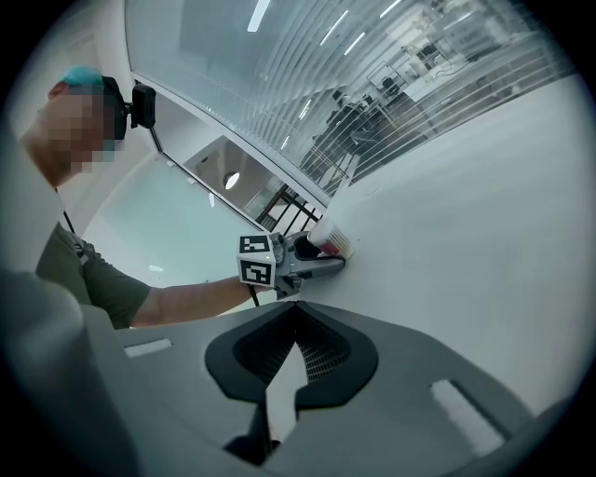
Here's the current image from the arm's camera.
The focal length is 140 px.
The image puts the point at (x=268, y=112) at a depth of 39.2 centimeters.
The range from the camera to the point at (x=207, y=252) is 114.4 centimeters.
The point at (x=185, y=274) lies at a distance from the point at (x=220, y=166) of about 301.4 centimeters.
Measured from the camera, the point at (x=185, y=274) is 101.2 centimeters away.
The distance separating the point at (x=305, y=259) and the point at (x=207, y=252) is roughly 123.6 centimeters.
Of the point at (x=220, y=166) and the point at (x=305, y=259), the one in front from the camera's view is the point at (x=305, y=259).
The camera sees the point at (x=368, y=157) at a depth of 37.3 centimeters.
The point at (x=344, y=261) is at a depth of 24.8 centimeters.
